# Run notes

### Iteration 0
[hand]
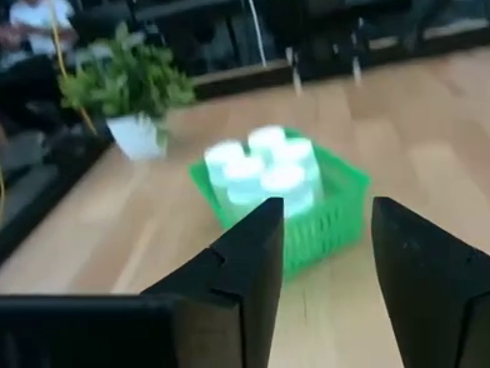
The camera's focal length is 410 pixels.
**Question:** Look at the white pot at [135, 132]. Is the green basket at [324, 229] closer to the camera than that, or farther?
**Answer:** Closer

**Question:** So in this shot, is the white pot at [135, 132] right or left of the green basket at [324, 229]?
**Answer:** Left

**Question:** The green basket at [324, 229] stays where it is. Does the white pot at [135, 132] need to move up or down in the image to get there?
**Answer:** Down


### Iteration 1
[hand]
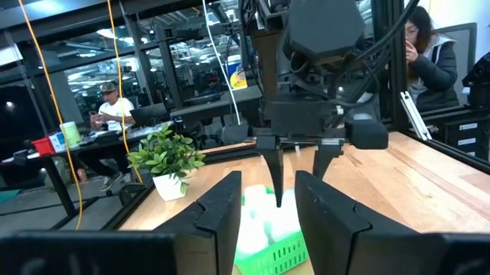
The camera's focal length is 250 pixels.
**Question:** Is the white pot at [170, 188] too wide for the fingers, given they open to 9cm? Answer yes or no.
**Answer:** No

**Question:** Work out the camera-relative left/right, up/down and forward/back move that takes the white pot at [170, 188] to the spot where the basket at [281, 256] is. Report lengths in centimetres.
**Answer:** Right by 22.3cm / down by 2.8cm / back by 28.9cm

